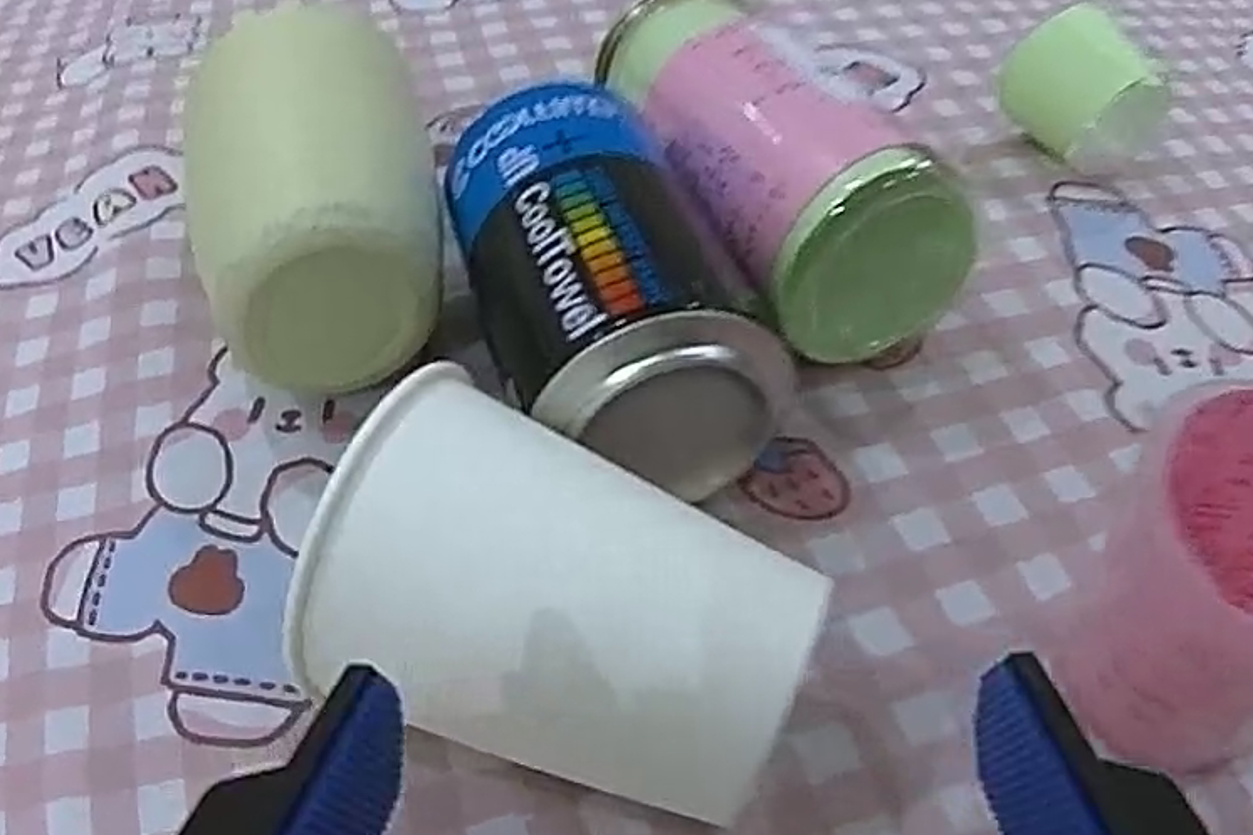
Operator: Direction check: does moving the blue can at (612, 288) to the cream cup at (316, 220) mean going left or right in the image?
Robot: left
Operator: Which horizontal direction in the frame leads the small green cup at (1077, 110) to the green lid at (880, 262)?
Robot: left
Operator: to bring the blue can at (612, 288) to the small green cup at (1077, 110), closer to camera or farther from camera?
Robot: farther
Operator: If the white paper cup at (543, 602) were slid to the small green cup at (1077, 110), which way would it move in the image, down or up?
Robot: up
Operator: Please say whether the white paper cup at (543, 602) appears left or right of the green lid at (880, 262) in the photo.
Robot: left
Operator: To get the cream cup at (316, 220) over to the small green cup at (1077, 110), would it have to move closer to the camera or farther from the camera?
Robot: farther
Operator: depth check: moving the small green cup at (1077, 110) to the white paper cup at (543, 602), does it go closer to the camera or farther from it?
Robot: closer
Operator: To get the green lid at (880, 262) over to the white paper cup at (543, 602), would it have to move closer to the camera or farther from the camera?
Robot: closer
